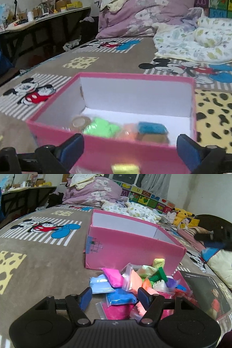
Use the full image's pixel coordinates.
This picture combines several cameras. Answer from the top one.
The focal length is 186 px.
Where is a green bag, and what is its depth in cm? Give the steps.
Pixel: (101, 129)
Opposite edges: (88, 125), (119, 131)
Span in the image = √((119 - 88)² + (131 - 125)²) = 32 px
Real span ≈ 6.4 cm
Distance from the camera = focal length × real span / span in the image = 186 × 6.4 / 32 = 37.2 cm
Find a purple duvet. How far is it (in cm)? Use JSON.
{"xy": [149, 8], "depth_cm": 114.0}
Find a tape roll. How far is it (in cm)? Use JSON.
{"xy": [79, 122], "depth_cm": 39.9}
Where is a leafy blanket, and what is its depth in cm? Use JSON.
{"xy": [204, 43], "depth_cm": 82.4}
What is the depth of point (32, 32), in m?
1.846
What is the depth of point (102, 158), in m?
0.263
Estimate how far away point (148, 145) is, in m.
0.227
